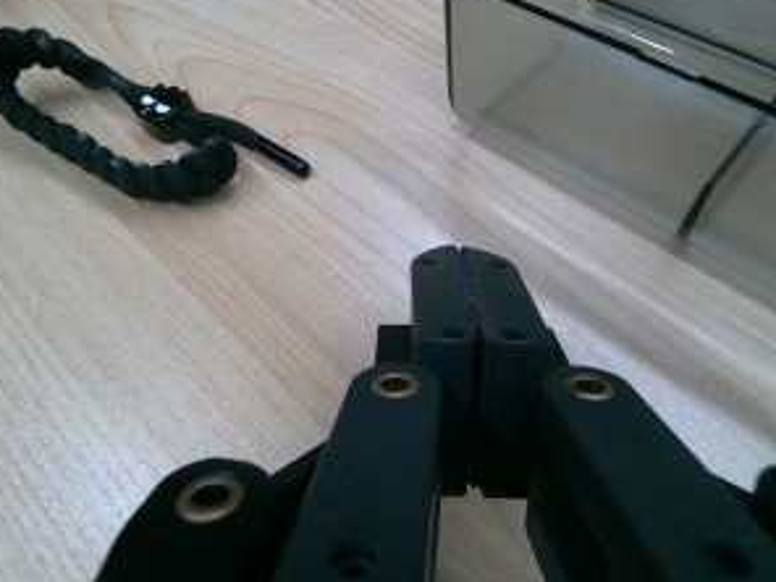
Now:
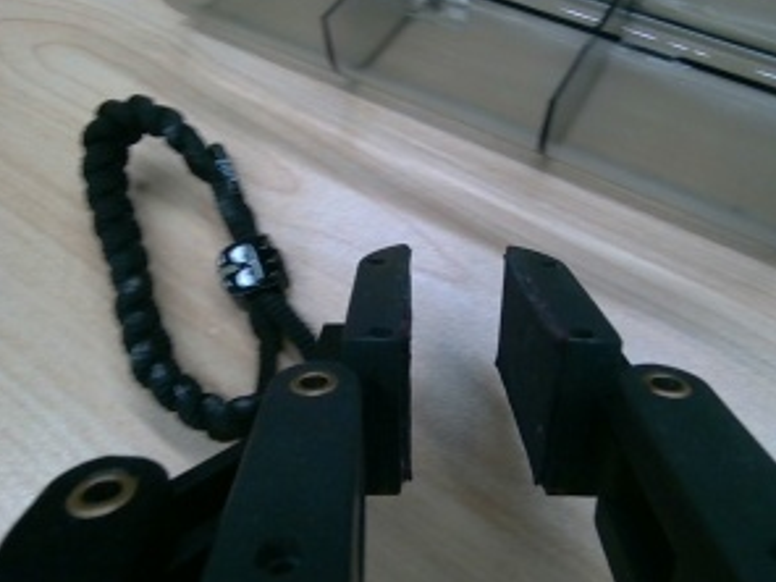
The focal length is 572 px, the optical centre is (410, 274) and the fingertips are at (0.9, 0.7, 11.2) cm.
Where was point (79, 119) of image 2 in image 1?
[337, 240]
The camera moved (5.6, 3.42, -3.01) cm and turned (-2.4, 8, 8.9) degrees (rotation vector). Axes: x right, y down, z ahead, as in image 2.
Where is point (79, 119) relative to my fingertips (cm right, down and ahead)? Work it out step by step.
Same point in image 1: (337, 240)
Lens distortion: small
Without the rotation = (337, 240) rotated by (2.4, -8, -8.9) degrees = (247, 233)
Shift in x = 247 − 79 = 168 px
Pixels from centre = 247 − 410 = -163 px
Depth = (focal length × move right − pixels from centre × move ahead) ÷ shift = (572 × 5.6 − (-163) × (-3.01)) ÷ 168 = (3203.2 − 490.63) ÷ 168 = 2712.57 ÷ 168 = 16.1 cm
Right of the camera = (x − centre x) × depth ÷ focal length = (79 − 410) × 16.1 ÷ 572 = -9.3 cm
Down from the camera = (y − centre y) × depth ÷ focal length = (119 − 274) × 16.1 ÷ 572 = -4.4 cm
From the fingertips = (right, down, depth) − fingertips = (-9.3, -4.4, 16.1) − (0.9, 0.7, 11.2) = (-10.2, -5.1, 4.9) cm
Is that point where the fingertips would close? no
